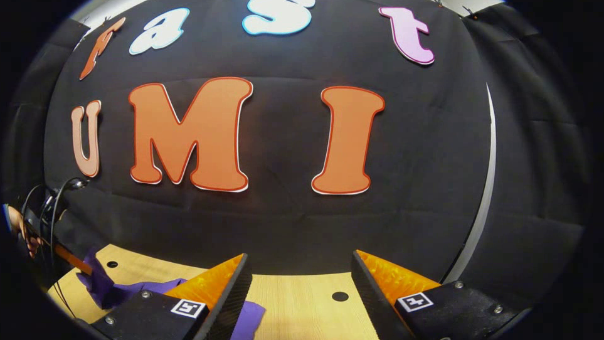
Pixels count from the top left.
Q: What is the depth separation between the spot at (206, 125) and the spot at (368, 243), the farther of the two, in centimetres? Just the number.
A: 16.6
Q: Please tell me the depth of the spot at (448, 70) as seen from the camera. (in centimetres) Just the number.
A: 45.1
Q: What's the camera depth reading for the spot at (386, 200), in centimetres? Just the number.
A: 54.0
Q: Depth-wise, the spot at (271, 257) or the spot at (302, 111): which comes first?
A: spot at (302, 111)
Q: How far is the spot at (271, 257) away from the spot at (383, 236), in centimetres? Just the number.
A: 36.1
